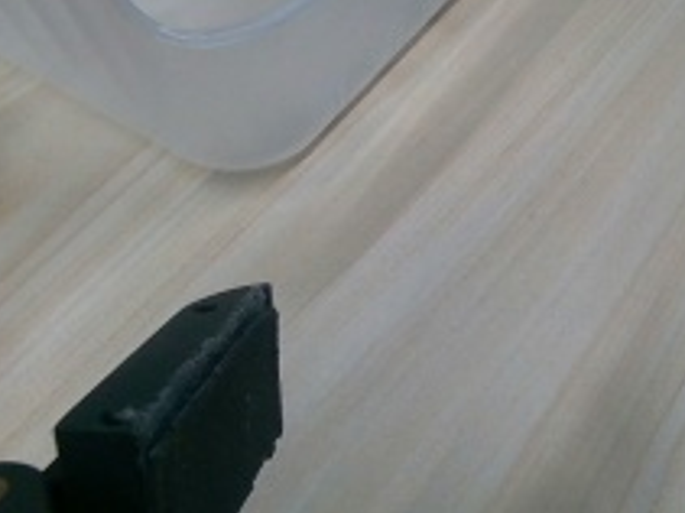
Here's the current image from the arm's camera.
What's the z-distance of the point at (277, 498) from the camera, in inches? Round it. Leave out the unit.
6
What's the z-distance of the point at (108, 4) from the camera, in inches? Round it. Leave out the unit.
5
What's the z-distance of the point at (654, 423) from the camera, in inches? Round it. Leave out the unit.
6
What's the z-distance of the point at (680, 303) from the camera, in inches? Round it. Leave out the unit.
6
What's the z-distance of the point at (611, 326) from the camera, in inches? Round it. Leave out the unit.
6
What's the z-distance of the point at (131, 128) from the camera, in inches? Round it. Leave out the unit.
7
